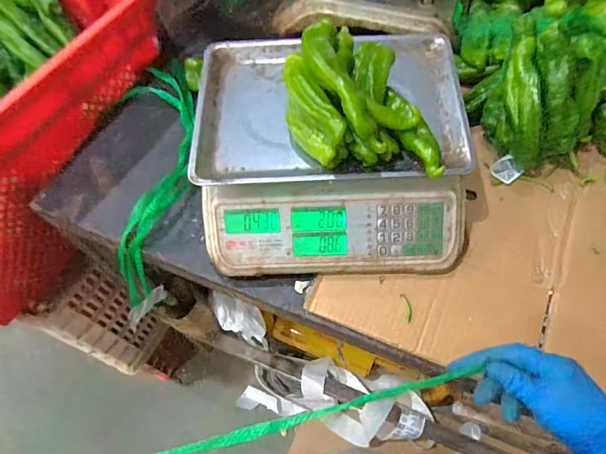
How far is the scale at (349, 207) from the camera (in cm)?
56.7
